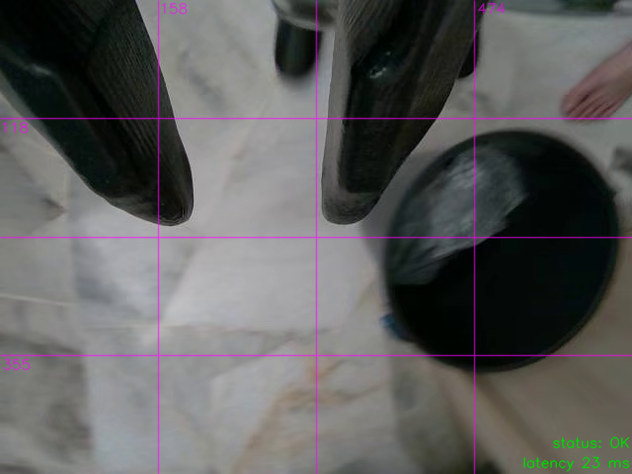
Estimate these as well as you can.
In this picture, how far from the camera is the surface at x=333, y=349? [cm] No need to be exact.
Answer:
It's 79 cm away.
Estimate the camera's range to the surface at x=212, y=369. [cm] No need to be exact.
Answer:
Depth: 76 cm.
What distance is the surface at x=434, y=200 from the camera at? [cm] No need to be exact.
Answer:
I'd estimate 59 cm.
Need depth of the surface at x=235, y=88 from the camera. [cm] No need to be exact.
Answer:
Somewhere near 65 cm.
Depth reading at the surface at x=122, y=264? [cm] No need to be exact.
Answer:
It's roughly 70 cm from the lens.
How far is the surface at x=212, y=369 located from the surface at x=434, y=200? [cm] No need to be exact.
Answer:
That's roughly 51 cm.
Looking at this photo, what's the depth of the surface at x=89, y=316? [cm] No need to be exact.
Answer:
I'd estimate 73 cm.
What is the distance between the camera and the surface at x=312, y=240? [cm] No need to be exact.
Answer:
It's 71 cm away.
